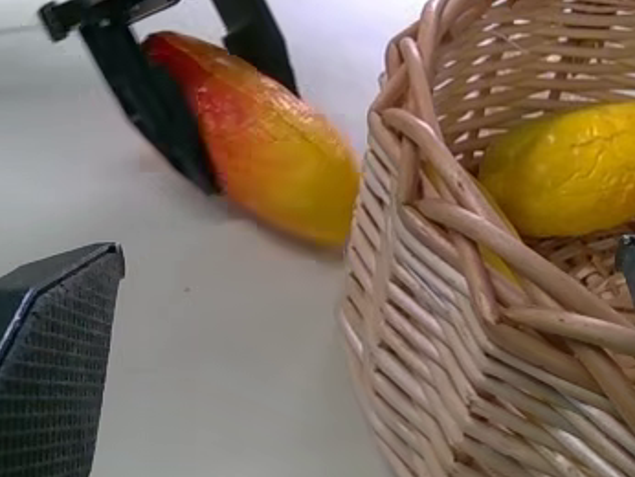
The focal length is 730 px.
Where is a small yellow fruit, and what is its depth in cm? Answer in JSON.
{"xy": [579, 171], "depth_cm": 24.8}
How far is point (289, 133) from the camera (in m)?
0.25
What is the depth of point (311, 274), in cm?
25.0
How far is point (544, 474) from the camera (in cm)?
15.0
